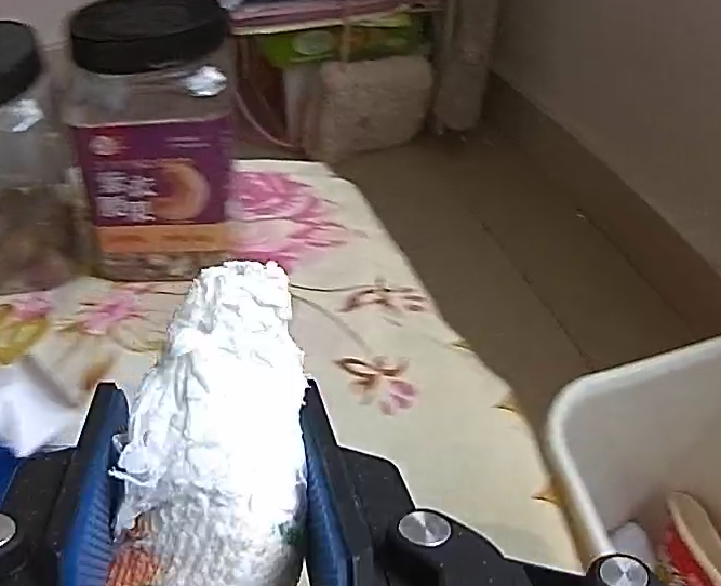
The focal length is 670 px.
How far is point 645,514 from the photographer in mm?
511

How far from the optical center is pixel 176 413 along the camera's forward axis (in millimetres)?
95

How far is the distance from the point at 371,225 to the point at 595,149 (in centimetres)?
56.4

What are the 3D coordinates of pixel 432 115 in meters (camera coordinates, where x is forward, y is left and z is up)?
(1.027, -0.121, 0.277)

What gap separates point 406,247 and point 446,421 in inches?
21.12

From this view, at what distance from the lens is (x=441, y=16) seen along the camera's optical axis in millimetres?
934

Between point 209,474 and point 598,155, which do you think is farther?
point 598,155

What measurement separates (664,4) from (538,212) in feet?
1.150

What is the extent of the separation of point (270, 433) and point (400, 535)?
2.6 cm

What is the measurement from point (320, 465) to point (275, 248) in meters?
0.357

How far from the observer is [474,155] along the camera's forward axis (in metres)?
1.039

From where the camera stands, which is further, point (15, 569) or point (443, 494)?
point (443, 494)

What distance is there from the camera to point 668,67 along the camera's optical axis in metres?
0.729

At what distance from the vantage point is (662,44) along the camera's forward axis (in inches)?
28.57

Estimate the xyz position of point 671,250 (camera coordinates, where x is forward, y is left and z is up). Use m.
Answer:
(0.791, -0.406, 0.046)

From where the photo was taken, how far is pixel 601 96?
86.1cm

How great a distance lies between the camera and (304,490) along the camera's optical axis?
9.3 centimetres

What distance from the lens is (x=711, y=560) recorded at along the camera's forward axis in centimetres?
41.4

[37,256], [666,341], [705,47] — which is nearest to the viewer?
[37,256]

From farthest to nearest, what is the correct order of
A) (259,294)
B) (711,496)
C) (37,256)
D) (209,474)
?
1. (711,496)
2. (37,256)
3. (259,294)
4. (209,474)

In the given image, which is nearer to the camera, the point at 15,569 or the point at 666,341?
the point at 15,569

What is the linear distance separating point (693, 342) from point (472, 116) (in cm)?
48.9

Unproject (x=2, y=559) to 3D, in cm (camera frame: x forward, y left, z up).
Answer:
(6.5, 4.0, -3.2)
